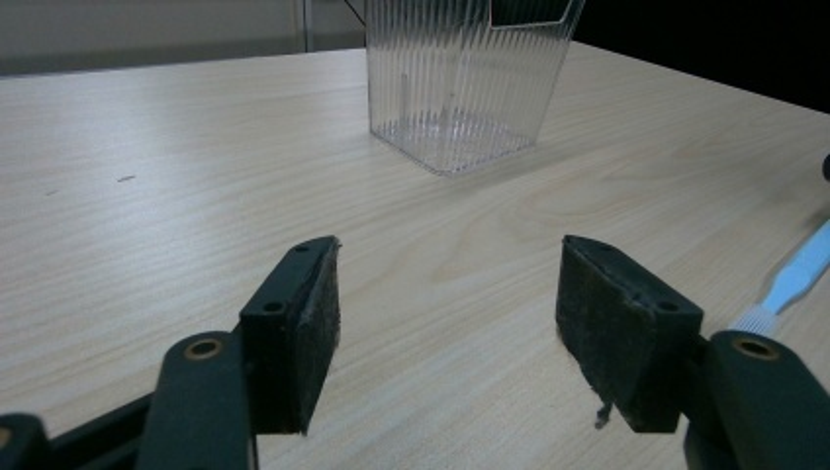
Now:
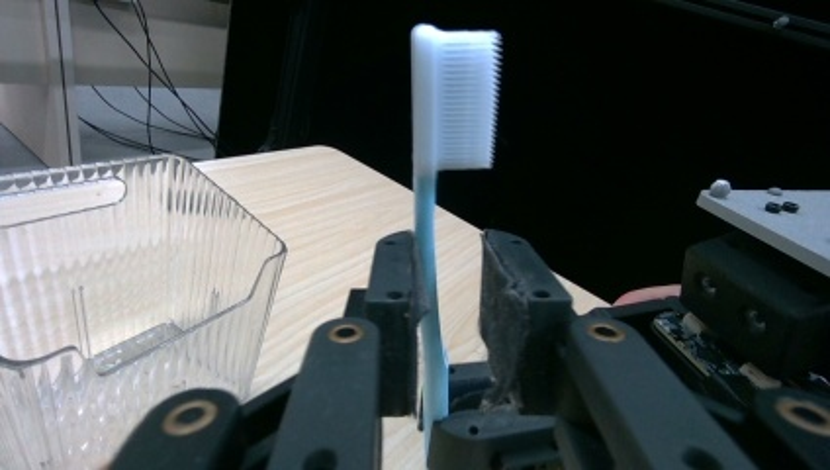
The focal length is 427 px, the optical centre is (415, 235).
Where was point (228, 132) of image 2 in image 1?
hidden
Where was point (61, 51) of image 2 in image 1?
[306, 24]
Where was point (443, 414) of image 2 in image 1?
moved
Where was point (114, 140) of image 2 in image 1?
hidden
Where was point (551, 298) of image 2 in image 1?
on the gripper
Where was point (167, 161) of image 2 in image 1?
out of view
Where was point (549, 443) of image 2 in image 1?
moved
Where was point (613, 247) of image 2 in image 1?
out of view
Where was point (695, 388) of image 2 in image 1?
out of view
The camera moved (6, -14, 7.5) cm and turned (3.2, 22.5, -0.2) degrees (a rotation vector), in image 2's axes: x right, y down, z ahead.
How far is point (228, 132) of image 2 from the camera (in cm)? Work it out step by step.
In image 1: hidden, so can't triangulate
Estimated depth ≈ 135.7 cm
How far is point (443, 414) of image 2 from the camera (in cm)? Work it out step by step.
In image 1: it moved, so can't triangulate
Estimated depth ≈ 12.6 cm
